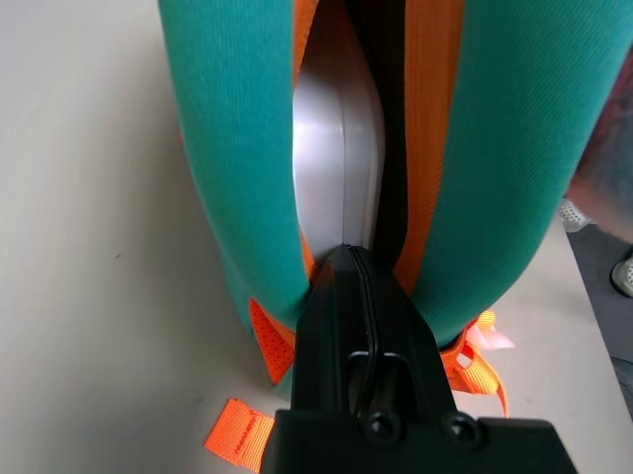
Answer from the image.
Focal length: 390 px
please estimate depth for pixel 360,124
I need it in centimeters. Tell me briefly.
Relative to the camera, pixel 360,124 sits at a depth of 11.8cm.
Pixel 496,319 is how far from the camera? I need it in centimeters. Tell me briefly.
Measured from the camera, pixel 496,319 is 26.3cm away.
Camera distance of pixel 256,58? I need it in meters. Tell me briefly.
Pixel 256,58 is at a depth of 0.068m.
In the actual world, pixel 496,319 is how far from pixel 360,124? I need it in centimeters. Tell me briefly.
Going straight from pixel 496,319 to pixel 360,124 covers 20.1cm.
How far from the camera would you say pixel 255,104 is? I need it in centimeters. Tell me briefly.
Pixel 255,104 is at a depth of 7.2cm.
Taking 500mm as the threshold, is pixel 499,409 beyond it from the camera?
no
